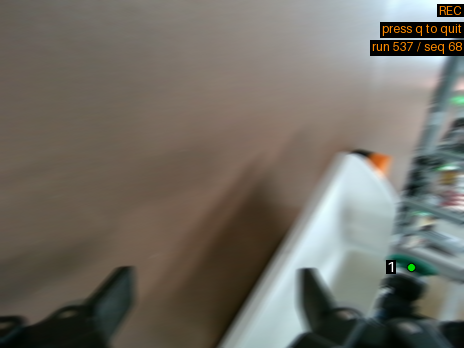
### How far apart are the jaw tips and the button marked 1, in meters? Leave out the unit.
0.319

